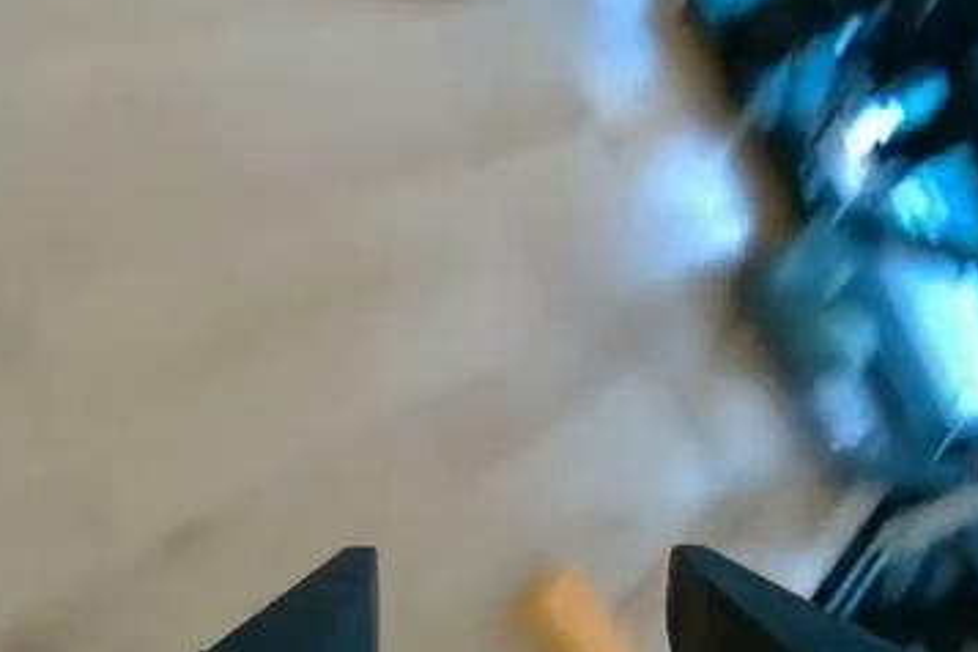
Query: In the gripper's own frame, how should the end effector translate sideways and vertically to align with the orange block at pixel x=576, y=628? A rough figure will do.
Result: 6 cm right / 19 cm down
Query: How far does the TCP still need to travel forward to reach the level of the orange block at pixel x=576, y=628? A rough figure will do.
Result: 29 cm
